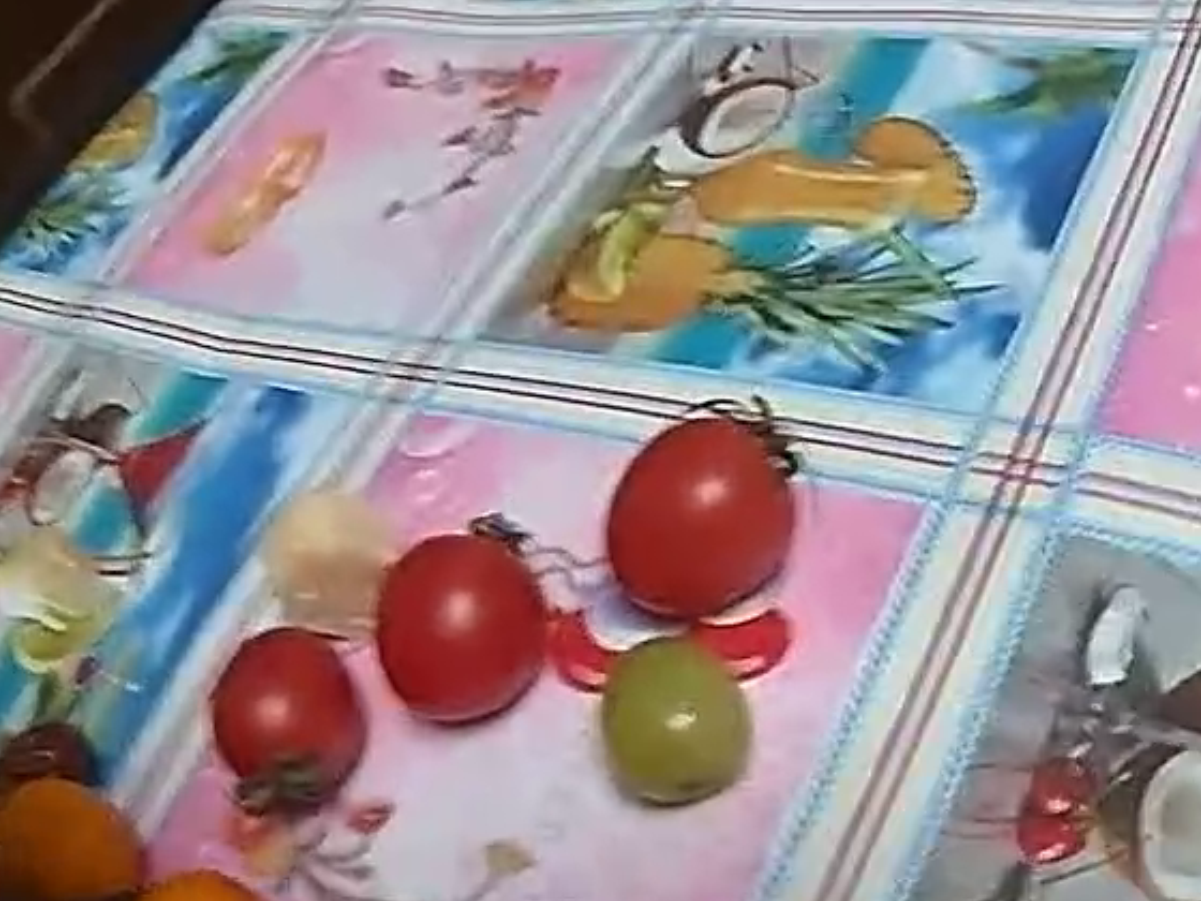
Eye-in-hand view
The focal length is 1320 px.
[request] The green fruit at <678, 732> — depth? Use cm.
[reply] 19.6 centimetres
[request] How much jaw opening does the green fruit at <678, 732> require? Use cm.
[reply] 2.3 centimetres
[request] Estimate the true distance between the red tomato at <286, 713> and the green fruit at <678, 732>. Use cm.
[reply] 7.1 centimetres
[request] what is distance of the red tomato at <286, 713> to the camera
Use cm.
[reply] 21.5 centimetres
